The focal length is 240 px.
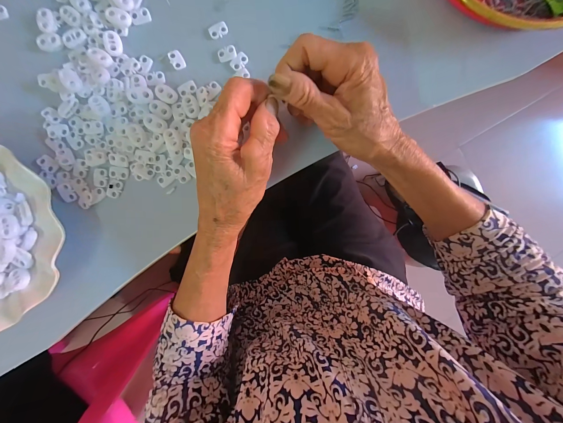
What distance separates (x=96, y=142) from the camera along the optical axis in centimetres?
23.5

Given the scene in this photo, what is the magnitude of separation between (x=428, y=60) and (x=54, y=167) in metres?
0.38

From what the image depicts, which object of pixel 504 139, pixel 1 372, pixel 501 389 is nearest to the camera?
pixel 501 389

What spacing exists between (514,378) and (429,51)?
288 millimetres

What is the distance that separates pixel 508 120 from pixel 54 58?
1941 millimetres

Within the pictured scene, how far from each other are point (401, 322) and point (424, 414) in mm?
72

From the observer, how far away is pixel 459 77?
9.49 inches

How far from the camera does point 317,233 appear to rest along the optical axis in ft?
1.33

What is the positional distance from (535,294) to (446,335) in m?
0.09

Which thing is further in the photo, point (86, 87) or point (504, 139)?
point (504, 139)

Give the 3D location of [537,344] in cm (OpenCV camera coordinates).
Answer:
(21.3, 11.1, 19.9)

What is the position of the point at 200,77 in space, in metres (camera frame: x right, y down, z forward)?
(-0.080, -0.133, 0.236)

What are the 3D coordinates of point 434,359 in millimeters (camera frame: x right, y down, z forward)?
(121, 117, 188)

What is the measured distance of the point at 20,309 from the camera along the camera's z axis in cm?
21.5

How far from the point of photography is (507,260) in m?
0.22

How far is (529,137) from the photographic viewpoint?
4.477 feet

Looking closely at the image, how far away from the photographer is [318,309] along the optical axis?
1.015 ft

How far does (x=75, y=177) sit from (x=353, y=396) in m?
0.32

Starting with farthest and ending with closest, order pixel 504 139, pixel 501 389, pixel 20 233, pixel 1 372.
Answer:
pixel 504 139, pixel 1 372, pixel 20 233, pixel 501 389

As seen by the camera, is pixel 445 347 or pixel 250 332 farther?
pixel 250 332

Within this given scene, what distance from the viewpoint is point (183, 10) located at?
9.10 inches

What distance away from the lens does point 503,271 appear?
22.4 centimetres
